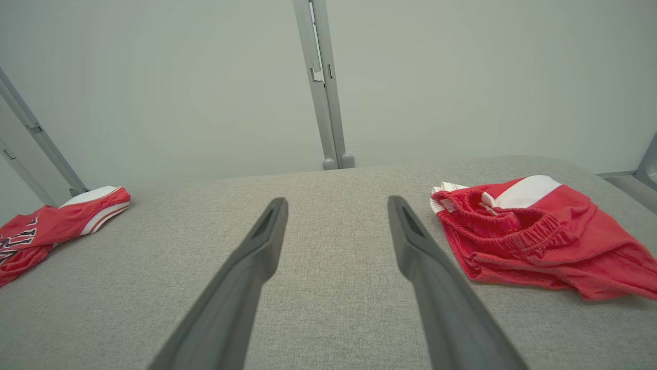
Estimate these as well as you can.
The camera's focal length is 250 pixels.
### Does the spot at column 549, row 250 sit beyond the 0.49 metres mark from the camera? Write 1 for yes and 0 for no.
0

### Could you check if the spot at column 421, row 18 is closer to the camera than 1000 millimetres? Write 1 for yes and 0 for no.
1

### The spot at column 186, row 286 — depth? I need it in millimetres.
Around 270 millimetres

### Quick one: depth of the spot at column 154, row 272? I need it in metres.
Around 0.295 metres

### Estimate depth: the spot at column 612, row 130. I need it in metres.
Around 0.667 metres

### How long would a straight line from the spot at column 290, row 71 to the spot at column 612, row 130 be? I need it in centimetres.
Around 90.2 centimetres

